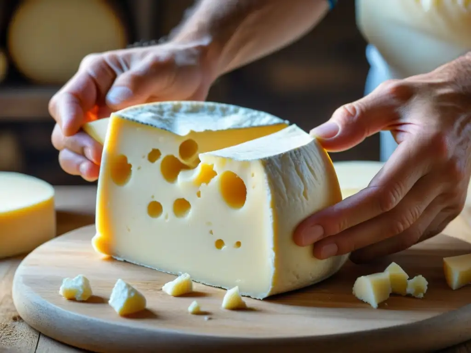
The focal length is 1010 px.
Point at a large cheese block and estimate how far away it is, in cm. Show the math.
Pixel: (213, 196)
Endpoints: (100, 166), (347, 256)
Span in pixels = √((347 - 100)² + (256 - 166)²) = 263 px
True span ≈ 19.1 cm
Distance from the camera = focal length · true span / span in pixels = 1010 · 19.1 / 263 = 73.3 cm
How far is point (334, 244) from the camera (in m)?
0.702
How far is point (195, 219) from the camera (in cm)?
72.8
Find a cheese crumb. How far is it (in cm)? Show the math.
Pixel: (373, 288)
Endpoints: (353, 293), (390, 283)
Span in pixels = √((390 - 353)² + (293 - 283)²) = 38 px
True span ≈ 2.6 cm
Distance from the camera = focal length · true span / span in pixels = 1010 · 2.6 / 38 = 69.1 cm
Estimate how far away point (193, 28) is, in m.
0.969
